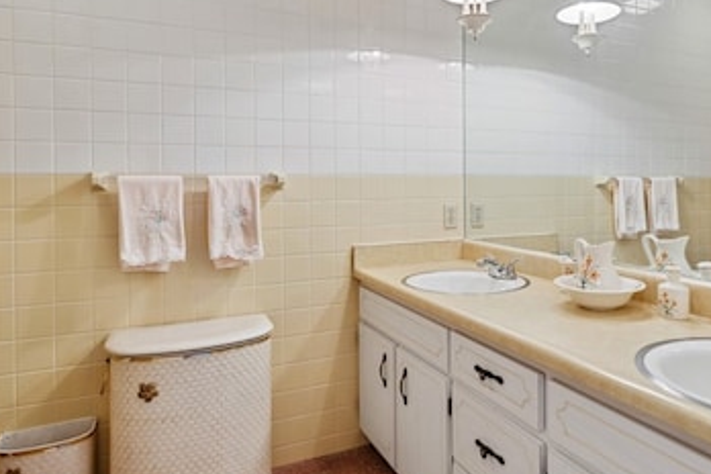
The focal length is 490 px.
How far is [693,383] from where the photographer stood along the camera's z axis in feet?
3.45

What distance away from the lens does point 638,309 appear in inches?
55.0

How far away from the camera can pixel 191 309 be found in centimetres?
204

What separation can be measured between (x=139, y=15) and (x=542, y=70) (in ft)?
5.52

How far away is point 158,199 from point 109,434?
876 mm

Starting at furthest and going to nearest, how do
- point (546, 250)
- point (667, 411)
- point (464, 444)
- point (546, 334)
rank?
point (546, 250)
point (464, 444)
point (546, 334)
point (667, 411)

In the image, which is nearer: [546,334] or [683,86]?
[546,334]

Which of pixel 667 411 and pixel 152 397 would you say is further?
pixel 152 397

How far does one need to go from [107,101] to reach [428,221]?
1.42m

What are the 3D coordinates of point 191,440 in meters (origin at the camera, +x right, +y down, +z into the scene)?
(-0.53, 0.67, 1.80)

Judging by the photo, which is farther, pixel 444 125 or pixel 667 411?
pixel 444 125

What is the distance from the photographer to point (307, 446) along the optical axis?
7.39 ft

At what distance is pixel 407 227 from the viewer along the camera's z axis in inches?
91.3

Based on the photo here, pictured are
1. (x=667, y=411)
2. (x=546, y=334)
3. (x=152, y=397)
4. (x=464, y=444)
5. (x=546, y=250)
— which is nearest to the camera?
(x=667, y=411)

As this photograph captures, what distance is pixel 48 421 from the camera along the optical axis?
76.4 inches

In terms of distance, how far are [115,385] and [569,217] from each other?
180cm

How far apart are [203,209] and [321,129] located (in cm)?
59

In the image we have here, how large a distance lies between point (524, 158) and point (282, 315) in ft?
4.24

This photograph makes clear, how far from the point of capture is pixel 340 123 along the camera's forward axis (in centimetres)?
216

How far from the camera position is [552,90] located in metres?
2.07

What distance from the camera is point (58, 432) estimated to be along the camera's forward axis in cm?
196

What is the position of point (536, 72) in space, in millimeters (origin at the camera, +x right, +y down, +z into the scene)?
(849, -768, 2122)

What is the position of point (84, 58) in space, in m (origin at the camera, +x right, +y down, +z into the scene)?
(-0.96, -0.66, 1.83)
